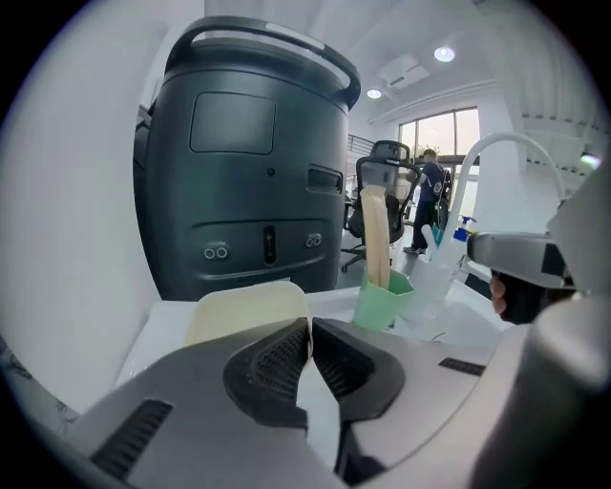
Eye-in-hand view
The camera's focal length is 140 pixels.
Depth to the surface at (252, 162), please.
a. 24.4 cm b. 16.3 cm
a
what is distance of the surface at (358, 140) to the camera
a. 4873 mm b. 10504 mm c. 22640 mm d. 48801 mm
a
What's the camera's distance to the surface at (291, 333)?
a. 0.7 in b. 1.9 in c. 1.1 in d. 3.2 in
d
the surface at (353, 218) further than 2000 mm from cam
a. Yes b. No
b
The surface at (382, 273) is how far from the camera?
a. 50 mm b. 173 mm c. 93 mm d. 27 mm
b
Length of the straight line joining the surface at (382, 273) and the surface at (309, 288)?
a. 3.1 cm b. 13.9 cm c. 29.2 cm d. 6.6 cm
c
